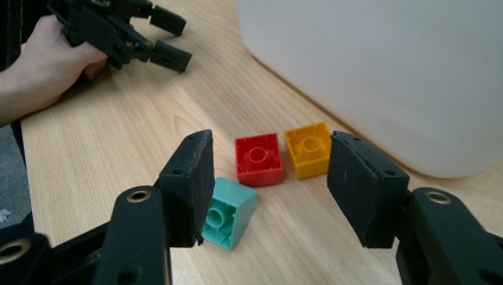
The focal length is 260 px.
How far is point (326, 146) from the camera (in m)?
0.186
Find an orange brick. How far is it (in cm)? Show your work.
Location: (307, 149)
Opposite edges: (305, 126), (317, 174)
Apparent size = √((317 - 305)² + (174 - 126)²) = 49 px
Real size ≈ 3.6 cm
Distance from the camera = focal length × real size / apparent size = 260 × 3.6 / 49 = 19.1 cm
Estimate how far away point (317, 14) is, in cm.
15.8
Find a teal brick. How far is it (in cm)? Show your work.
Location: (230, 211)
Opposite edges: (222, 246), (237, 183)
Apparent size = √((237 - 222)² + (246 - 183)²) = 65 px
Real size ≈ 4.1 cm
Distance from the camera = focal length × real size / apparent size = 260 × 4.1 / 65 = 16.4 cm
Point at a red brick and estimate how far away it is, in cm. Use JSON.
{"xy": [258, 158], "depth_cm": 18.9}
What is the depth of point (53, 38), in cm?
25.6
